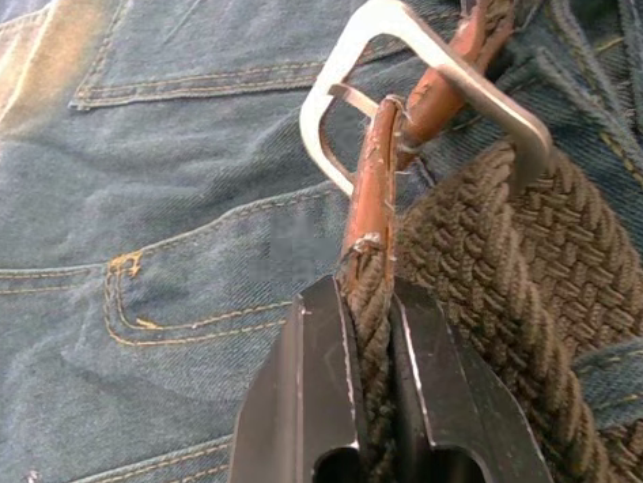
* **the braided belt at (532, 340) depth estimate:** 0.084m
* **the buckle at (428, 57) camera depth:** 0.098m
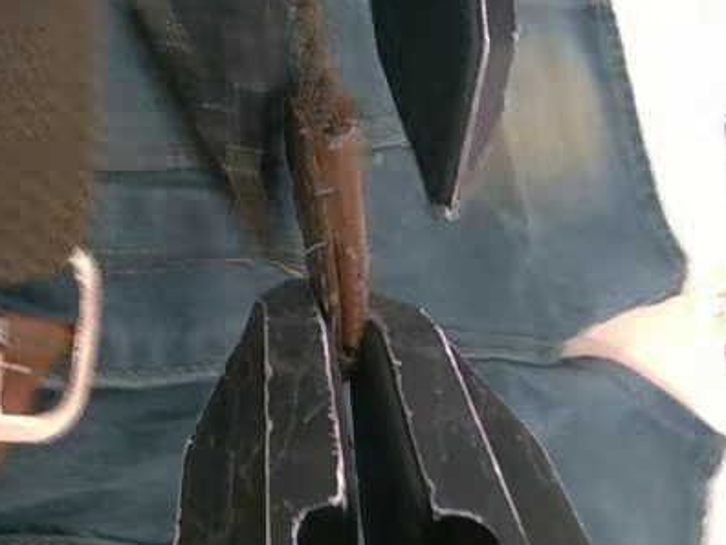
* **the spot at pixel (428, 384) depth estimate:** 0.074m
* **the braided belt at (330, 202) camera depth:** 0.085m
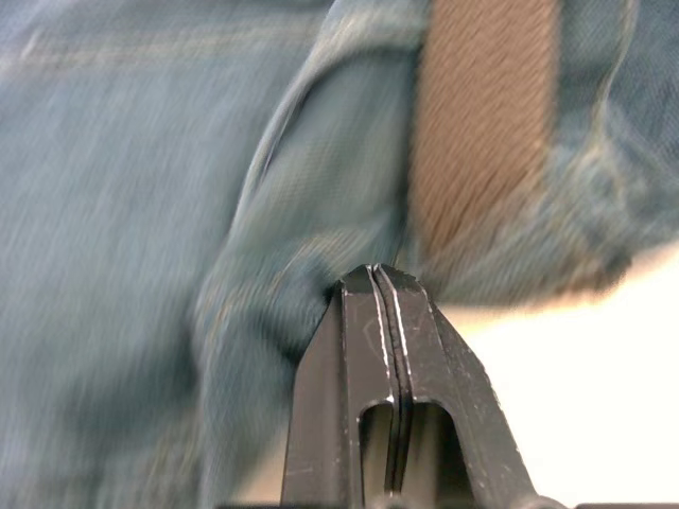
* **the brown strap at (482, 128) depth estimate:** 0.086m
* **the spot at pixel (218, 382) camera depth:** 0.078m
